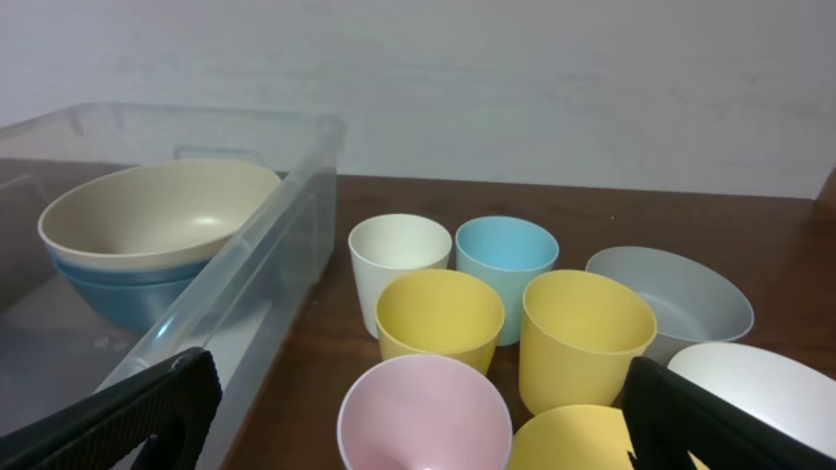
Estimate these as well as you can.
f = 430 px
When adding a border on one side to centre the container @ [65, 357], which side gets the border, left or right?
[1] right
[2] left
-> 2
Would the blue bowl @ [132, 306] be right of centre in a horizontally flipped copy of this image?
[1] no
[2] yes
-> 2
